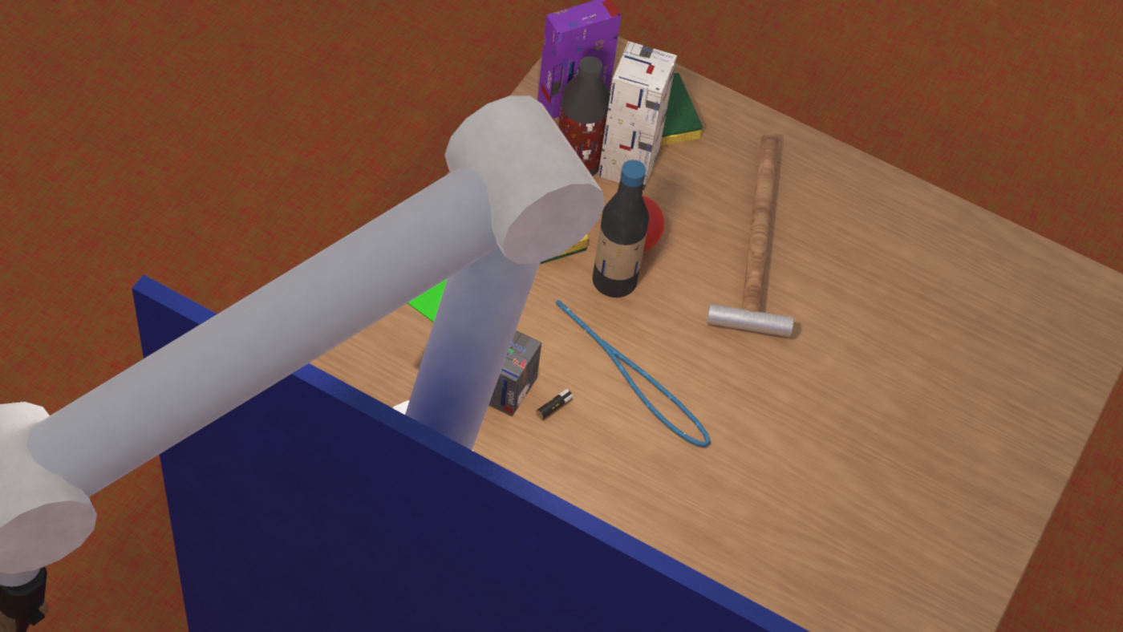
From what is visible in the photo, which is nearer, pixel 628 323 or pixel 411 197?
pixel 411 197

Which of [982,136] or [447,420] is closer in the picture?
[447,420]

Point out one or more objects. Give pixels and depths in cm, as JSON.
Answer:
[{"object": "battery", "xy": [554, 403], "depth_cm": 249.8}, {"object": "hammer", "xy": [756, 257], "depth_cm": 264.2}]

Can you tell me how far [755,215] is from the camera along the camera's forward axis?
268.8 centimetres

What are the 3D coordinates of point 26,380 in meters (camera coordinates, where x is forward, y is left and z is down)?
(3.282, 0.884, 0.107)

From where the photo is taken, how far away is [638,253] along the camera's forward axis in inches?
100.38

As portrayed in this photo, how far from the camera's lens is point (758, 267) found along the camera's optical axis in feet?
8.636

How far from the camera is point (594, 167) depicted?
8.914ft

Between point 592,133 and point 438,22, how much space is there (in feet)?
4.070

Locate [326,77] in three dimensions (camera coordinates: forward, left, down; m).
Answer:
(3.712, 0.438, -0.446)

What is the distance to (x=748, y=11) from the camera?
3896mm

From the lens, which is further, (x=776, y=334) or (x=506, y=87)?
(x=506, y=87)

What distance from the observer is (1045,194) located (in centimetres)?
368.9

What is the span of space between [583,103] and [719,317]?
331 millimetres

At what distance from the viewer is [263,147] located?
360.4 cm

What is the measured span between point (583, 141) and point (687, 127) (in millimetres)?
180

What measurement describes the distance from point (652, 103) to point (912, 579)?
2.267 feet

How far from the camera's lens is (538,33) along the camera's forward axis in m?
3.819
